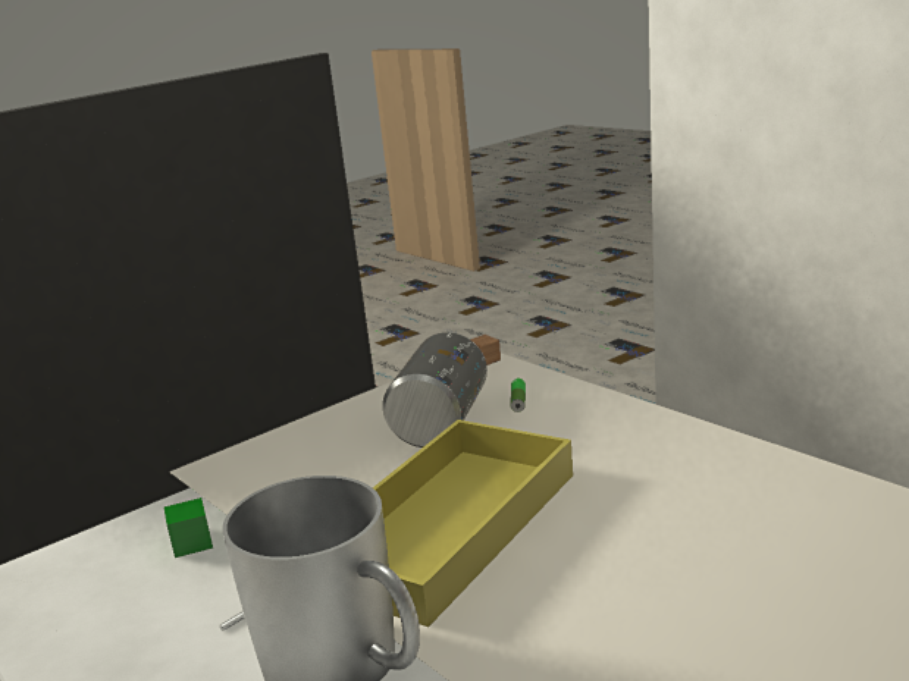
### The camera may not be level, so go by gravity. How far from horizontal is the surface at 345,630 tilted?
About 87°.

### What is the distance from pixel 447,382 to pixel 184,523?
About 0.259 m.

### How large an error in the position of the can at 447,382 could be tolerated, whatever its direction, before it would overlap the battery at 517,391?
About 0.027 m.

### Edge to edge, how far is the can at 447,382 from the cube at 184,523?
About 0.188 m.

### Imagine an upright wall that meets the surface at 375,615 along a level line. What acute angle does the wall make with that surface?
About 3°.

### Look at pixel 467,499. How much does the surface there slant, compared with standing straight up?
About 90°.

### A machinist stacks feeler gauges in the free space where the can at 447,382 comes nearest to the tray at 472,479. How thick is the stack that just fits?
About 0.004 m.

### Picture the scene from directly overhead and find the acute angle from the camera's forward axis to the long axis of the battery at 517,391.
About 6°.

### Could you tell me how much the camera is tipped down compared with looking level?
About 21°.

